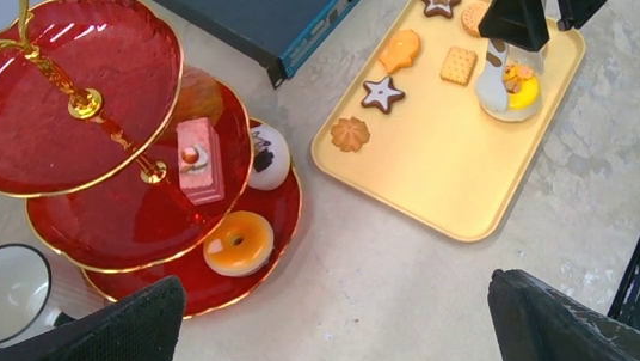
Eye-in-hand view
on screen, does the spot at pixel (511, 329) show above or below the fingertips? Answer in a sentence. The spot at pixel (511, 329) appears below the fingertips in the shot.
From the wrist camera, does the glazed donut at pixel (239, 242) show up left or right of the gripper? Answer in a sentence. Relative to the gripper, the glazed donut at pixel (239, 242) is on the left.
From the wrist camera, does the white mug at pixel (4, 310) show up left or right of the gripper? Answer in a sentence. Relative to the gripper, the white mug at pixel (4, 310) is on the left.
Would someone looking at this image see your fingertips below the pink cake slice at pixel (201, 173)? Yes.
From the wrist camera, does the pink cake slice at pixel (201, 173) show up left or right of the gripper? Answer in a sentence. Relative to the gripper, the pink cake slice at pixel (201, 173) is on the left.
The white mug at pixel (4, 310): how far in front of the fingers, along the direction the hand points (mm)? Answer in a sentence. The remaining forward travel before the fingers are even with the white mug at pixel (4, 310) is 148 millimetres.
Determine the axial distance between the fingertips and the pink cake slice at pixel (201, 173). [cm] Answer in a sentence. To be level with the pink cake slice at pixel (201, 173), the gripper must still advance 21 centimetres.
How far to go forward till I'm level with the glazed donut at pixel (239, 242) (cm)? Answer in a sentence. Moving straight along its axis, the tool tip reaches the level of the glazed donut at pixel (239, 242) after 23 centimetres.
